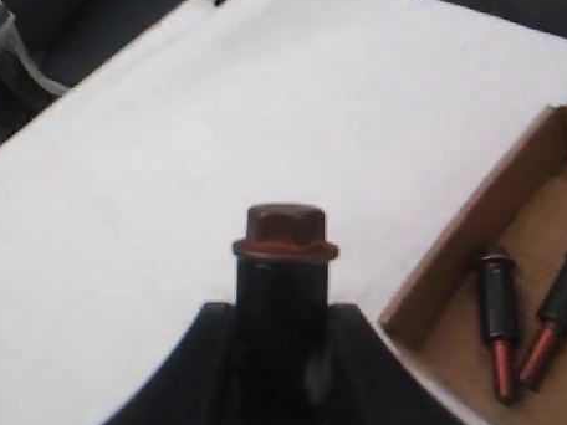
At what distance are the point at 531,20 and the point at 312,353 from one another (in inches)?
15.27

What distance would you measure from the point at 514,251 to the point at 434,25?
20.9 cm

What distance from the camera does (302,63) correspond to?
1.605ft

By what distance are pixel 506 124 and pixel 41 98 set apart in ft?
6.07

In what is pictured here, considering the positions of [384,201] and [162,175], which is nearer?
[384,201]

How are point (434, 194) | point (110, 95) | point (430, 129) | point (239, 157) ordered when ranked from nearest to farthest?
point (434, 194), point (430, 129), point (239, 157), point (110, 95)

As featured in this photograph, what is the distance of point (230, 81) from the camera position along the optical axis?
0.51 metres

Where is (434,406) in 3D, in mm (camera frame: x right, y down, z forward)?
(20, 26, 84)

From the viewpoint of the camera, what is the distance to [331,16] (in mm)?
507

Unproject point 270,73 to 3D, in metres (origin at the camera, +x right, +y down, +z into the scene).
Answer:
(-0.011, -0.114, 0.497)

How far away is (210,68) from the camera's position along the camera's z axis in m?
0.53

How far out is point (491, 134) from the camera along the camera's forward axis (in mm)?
377

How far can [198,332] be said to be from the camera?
0.10 m

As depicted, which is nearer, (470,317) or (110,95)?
(470,317)

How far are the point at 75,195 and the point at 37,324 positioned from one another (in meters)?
0.12

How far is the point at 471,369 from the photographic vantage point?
0.981 feet

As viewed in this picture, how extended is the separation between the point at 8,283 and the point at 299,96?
0.27 meters

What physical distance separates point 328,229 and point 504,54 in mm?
172

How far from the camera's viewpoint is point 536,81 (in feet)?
1.27

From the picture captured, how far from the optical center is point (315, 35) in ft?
1.65

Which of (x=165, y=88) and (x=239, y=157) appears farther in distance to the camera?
(x=165, y=88)

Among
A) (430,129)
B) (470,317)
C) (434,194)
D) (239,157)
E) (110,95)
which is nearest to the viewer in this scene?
(470,317)

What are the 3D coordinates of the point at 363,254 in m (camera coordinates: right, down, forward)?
(0.048, 0.025, 0.363)
